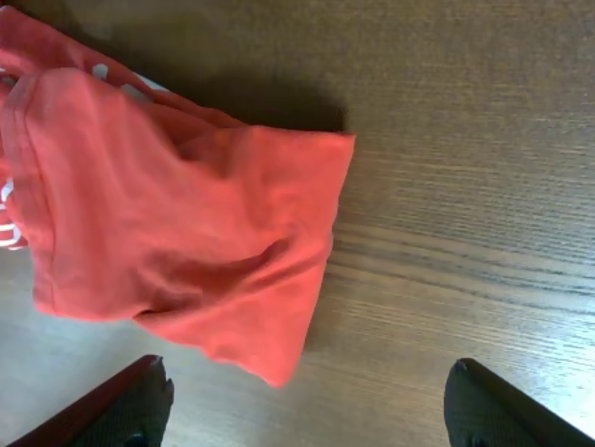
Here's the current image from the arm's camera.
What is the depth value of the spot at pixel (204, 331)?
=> ~24.7 centimeters
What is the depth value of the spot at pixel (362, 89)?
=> ~21.6 centimeters
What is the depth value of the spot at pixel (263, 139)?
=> ~20.5 centimeters
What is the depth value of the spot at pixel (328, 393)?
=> ~29.3 centimeters
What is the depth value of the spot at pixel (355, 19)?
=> ~20.6 centimeters
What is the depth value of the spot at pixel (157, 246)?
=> ~23.3 centimeters
